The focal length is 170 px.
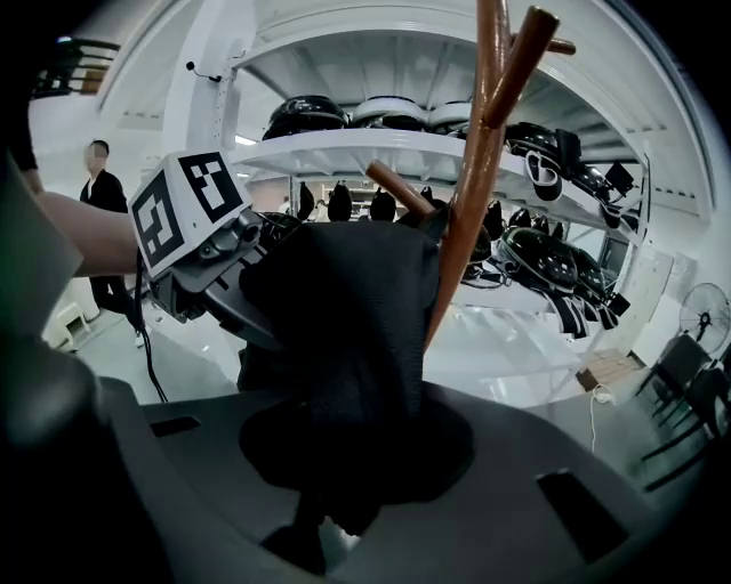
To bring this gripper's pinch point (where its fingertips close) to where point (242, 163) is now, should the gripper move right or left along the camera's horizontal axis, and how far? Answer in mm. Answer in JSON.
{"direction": "left", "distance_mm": 426}

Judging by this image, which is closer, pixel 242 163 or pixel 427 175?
pixel 242 163

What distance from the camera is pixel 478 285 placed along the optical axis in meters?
0.53

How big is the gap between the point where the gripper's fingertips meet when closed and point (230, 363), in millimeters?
1034

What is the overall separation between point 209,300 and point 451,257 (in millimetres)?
213

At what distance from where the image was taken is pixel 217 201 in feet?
0.35

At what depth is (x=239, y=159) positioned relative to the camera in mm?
415

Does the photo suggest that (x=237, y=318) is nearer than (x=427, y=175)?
Yes

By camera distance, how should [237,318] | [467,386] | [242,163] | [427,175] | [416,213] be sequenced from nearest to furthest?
[237,318], [416,213], [242,163], [467,386], [427,175]

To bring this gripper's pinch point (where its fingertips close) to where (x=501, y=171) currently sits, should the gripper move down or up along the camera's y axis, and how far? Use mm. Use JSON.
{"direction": "up", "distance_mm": 412}

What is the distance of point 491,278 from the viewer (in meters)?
0.56

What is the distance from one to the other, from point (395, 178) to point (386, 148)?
382 mm

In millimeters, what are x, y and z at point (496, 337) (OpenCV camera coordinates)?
(792, 281, 888)

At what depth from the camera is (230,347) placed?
0.68 meters

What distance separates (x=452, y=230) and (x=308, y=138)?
1.638 ft

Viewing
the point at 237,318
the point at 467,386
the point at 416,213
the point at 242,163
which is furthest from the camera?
the point at 467,386

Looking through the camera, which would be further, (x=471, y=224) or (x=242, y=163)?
(x=242, y=163)

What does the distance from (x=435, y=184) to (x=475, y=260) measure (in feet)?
1.97

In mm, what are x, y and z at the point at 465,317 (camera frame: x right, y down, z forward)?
(671, 181, 1068)

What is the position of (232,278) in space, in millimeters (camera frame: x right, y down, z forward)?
(-119, -11, 132)

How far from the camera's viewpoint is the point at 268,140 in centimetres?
38.4

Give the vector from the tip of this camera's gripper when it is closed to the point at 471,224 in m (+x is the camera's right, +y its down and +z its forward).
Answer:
(0.097, -0.111, 0.023)

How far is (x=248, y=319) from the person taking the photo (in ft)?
0.41

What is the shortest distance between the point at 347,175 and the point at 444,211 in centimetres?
97.0

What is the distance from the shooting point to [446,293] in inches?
6.65

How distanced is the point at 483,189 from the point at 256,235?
0.21m

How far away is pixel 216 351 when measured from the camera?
0.73m
